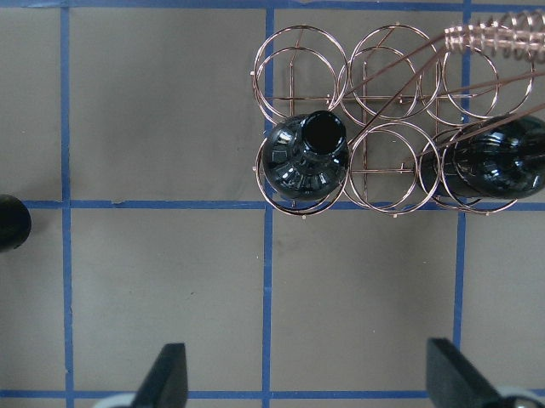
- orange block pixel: Not in the image
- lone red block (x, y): Not in the image
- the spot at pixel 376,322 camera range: 19 in
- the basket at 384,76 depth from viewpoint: 19 in
